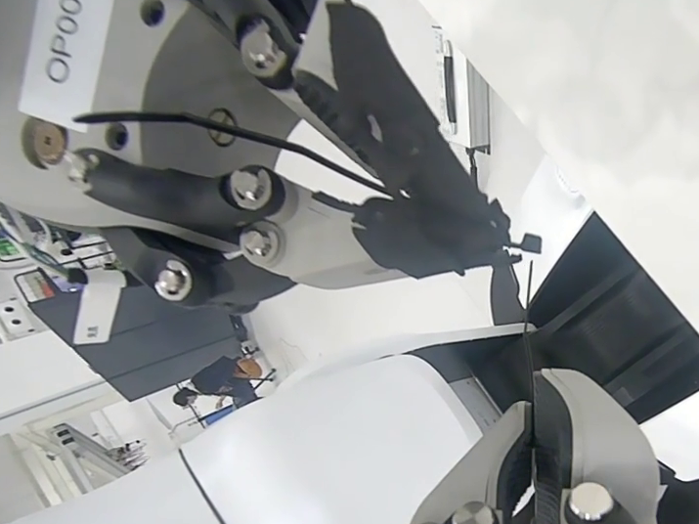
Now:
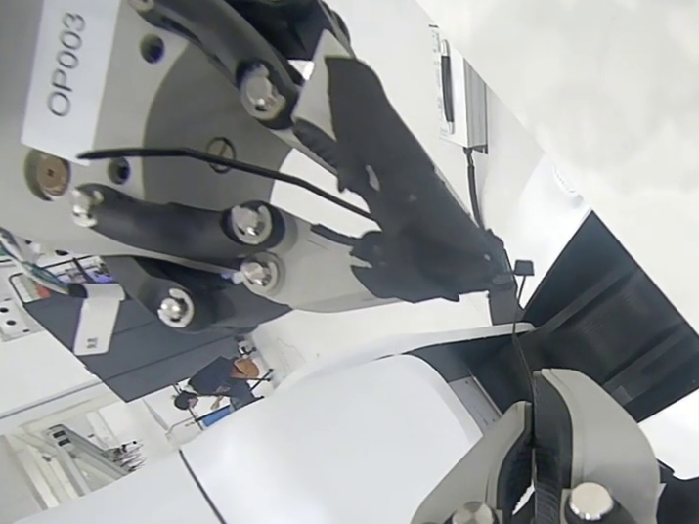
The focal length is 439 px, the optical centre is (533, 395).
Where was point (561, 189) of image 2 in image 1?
[563, 189]
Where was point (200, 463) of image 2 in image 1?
[200, 462]
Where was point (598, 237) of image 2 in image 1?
[600, 237]
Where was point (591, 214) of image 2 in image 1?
[593, 215]
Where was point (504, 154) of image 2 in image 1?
[507, 156]
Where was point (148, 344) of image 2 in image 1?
[151, 343]
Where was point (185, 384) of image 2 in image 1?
[187, 383]
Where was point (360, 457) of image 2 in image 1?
[360, 456]
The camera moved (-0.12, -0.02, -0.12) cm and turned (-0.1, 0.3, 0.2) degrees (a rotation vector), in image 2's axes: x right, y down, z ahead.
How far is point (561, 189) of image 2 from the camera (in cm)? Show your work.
In image 1: (563, 189)
Lens distortion: small
With the camera's turn undone = (563, 189) rotated by (0.1, -0.3, -0.2) degrees = (560, 188)
Parallax in x = 560 - 561 = -1 px, too small to triangulate
Depth by eye: about 67.5 cm
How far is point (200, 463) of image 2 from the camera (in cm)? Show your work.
In image 1: (200, 462)
Lens distortion: small
With the camera's turn undone = (200, 462) rotated by (0.1, -0.3, -0.2) degrees = (197, 463)
Parallax in x = 197 - 200 = -3 px, too small to triangulate
Depth by eye: about 31.5 cm
